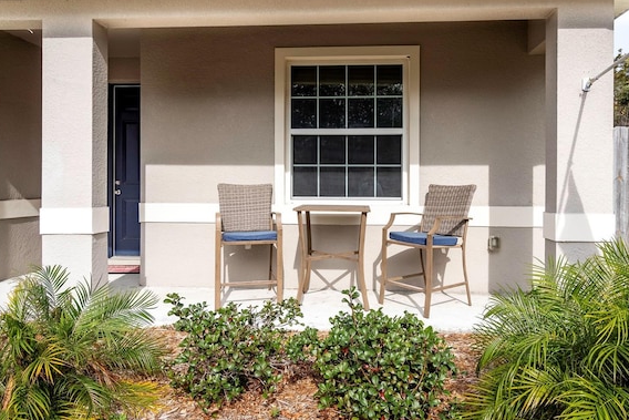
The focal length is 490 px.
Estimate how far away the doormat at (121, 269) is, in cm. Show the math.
Endpoints: (107, 269), (140, 269)
Actual size ≈ 37.6 cm
Size in pixels = 140 − 107 = 33 px
Distance from the camera = focal length × actual size / size in pixels = 490 × 37.6 / 33 = 558.3 cm
